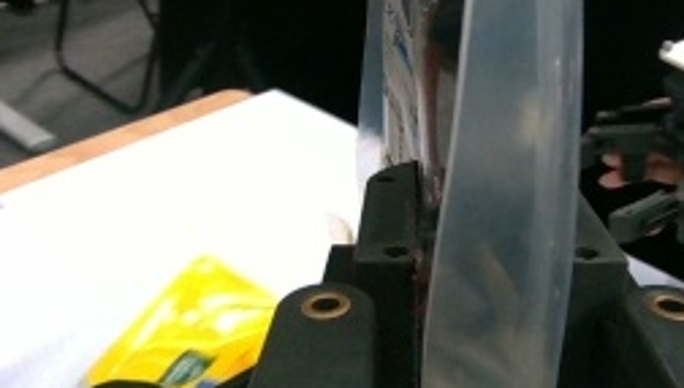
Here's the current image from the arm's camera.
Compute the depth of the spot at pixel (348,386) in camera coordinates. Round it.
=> around 6 cm
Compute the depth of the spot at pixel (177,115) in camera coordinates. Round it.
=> around 65 cm
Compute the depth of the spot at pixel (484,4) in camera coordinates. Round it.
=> around 6 cm
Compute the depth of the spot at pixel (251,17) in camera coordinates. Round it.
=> around 154 cm
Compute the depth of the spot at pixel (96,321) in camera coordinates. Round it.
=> around 39 cm
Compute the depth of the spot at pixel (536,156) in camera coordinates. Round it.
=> around 6 cm
